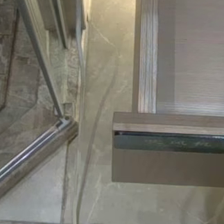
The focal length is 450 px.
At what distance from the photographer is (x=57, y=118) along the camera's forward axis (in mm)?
704

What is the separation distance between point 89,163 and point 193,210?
17.6 cm

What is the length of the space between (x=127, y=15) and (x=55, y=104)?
24.6 centimetres

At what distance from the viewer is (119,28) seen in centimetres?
79.3

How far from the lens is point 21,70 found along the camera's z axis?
754 millimetres

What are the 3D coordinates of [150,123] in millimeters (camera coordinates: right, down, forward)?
(26, 7, 308)

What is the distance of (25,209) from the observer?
0.689 metres

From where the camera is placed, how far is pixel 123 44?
0.785 meters

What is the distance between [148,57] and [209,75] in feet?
0.472

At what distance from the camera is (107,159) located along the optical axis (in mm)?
716

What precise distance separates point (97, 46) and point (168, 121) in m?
0.486

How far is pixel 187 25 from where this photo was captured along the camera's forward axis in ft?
1.771

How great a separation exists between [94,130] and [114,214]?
136 mm

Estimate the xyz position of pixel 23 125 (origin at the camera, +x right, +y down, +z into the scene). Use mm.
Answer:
(-141, 21, 719)

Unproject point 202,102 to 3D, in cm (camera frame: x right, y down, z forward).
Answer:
(10.1, -1.1, 51.2)

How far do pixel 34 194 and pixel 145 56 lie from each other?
0.377m

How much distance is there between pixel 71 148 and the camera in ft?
2.364

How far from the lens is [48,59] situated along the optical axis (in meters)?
0.559
